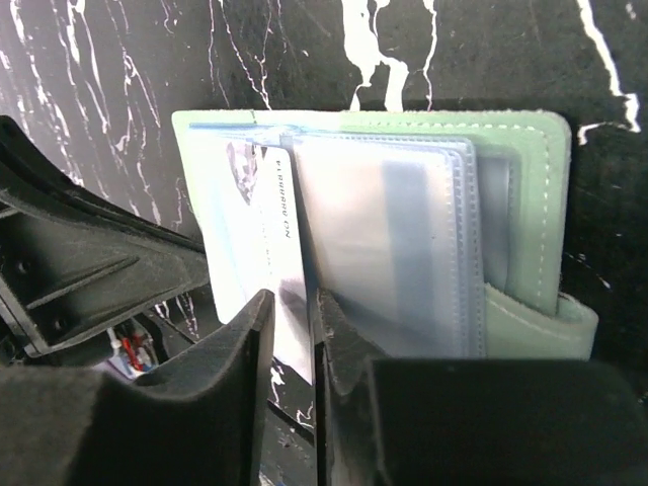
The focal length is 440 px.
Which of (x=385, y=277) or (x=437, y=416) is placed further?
(x=385, y=277)

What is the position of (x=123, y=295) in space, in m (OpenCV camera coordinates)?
(-0.092, 0.024, 0.198)

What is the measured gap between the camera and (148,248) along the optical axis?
0.19 meters

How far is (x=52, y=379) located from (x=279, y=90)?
0.13m

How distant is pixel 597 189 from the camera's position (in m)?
0.09

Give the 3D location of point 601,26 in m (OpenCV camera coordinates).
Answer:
(0.049, -0.038, 0.078)

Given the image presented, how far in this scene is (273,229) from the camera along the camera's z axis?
0.15 meters

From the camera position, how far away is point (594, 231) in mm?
91

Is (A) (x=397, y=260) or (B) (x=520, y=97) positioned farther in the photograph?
(A) (x=397, y=260)

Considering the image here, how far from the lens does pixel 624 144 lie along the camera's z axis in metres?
0.08

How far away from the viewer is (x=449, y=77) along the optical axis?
0.10 m

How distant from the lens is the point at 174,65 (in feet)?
0.60

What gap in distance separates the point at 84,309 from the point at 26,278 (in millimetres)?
27

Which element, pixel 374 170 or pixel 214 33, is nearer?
pixel 374 170

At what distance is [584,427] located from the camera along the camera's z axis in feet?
0.10

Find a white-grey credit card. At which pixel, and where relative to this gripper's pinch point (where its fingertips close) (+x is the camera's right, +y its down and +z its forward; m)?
(272, 218), offset (-0.006, -0.028, 0.002)

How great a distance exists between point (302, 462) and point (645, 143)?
0.23 metres

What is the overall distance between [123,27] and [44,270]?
0.12m

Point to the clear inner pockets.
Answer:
(390, 233)
